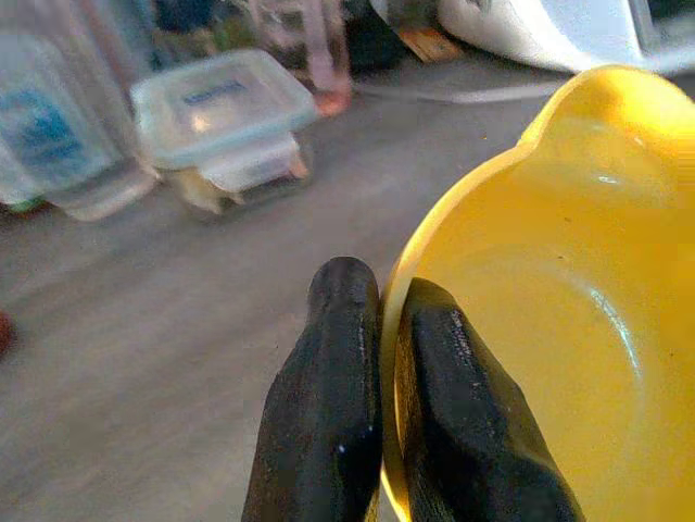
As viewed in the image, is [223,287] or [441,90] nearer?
[223,287]

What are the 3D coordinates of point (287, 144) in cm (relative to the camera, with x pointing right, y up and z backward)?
(-3.7, 6.6, -25.6)

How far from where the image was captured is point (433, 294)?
80 mm

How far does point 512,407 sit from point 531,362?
0.08m

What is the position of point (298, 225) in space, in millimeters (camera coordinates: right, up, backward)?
(-33, 20, -277)

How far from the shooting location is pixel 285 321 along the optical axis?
0.734ft

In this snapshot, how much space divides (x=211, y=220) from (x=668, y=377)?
25.1cm

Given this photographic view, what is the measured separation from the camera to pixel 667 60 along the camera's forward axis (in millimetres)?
310

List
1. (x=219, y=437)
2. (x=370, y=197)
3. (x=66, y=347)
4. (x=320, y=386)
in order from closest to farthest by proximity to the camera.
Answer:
(x=320, y=386)
(x=219, y=437)
(x=66, y=347)
(x=370, y=197)

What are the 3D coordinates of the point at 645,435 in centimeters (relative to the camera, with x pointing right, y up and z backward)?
(8.9, -5.4, -13.1)

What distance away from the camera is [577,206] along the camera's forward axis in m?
0.13

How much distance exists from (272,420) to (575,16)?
350mm

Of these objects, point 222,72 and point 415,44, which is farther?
point 415,44

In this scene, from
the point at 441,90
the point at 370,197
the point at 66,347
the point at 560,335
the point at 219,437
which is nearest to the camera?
the point at 560,335

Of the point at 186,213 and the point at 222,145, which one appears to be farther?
the point at 186,213

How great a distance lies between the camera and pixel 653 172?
4.86 inches

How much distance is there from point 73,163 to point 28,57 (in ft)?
0.23

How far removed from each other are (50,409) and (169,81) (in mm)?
236

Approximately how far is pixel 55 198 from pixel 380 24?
1.036ft

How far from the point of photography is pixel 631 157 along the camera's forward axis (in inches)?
4.83

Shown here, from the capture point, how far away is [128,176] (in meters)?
0.33

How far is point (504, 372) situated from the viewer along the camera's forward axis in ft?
0.22

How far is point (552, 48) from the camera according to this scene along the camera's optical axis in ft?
1.05
